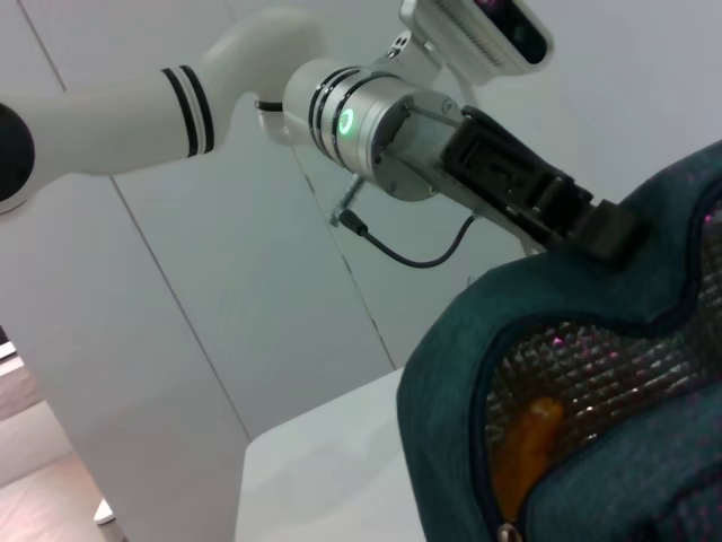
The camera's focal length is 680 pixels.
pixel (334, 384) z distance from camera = 1.61 meters
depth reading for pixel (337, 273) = 1.56 meters
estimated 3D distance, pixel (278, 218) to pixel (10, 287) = 0.61 meters
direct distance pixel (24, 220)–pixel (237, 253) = 0.46 meters
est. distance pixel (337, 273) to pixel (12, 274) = 0.71 meters
